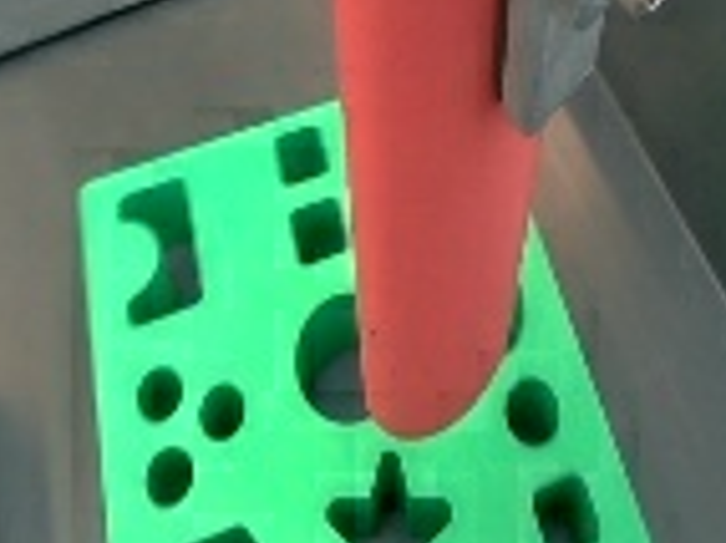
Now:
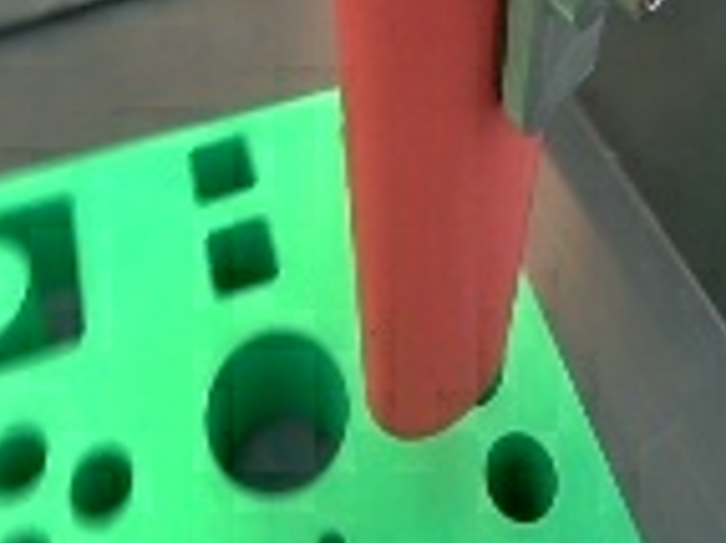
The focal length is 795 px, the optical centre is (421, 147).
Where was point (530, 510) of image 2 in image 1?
[538, 436]
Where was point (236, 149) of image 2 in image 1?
[312, 138]
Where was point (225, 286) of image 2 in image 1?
[307, 256]
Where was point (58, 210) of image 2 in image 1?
[176, 193]
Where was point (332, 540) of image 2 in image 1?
[390, 456]
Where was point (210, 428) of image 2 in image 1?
[299, 372]
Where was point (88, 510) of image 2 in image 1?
[214, 431]
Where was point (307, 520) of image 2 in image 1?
[370, 441]
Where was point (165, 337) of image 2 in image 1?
[263, 298]
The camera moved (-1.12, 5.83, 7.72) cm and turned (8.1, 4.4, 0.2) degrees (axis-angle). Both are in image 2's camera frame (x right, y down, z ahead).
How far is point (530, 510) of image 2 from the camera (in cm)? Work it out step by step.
Match in image 1: (538, 436)
Lens distortion: small, but non-square pixels can throw off triangulation
Depth: about 31.4 cm
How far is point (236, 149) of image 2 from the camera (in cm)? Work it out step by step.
Match in image 1: (312, 138)
Lens distortion: small
Without the rotation = (312, 138) rotated by (-8.1, -4.4, -0.2) degrees = (248, 252)
Disparity in y = 252 - 149 = 103 px
Pixels from centre = 252 - 147 = 105 px
Depth = (focal length * move down - pixels from centre * move ahead) / disparity = (795 * 5.83 - 105 * 7.72) / 103 = (4634.85 - 810.6) / 103 = 3824.25 / 103 = 37.1 cm
